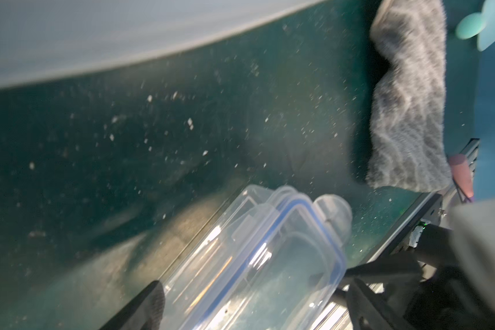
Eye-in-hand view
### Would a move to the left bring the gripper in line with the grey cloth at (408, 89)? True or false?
false

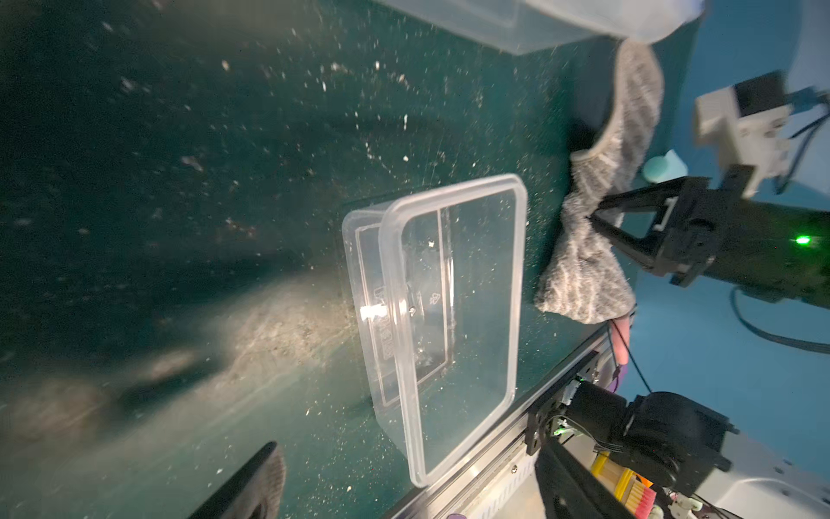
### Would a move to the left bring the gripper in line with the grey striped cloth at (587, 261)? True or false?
false

